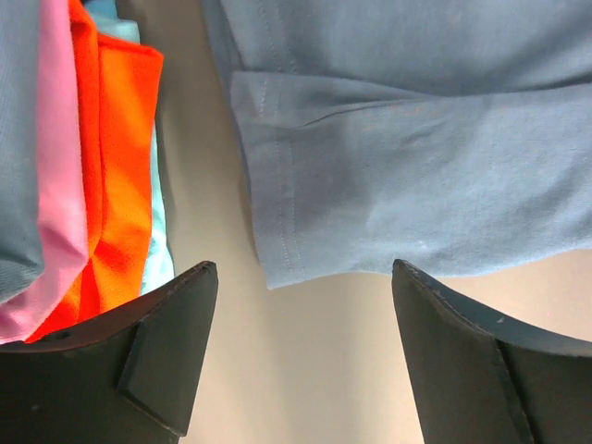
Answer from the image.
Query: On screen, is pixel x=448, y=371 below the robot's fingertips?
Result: yes
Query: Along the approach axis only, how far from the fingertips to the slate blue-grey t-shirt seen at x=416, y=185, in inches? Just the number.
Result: 1.8
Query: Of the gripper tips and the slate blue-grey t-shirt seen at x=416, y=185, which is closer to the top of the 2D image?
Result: the slate blue-grey t-shirt seen at x=416, y=185
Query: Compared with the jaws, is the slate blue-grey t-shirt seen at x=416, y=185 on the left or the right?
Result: right
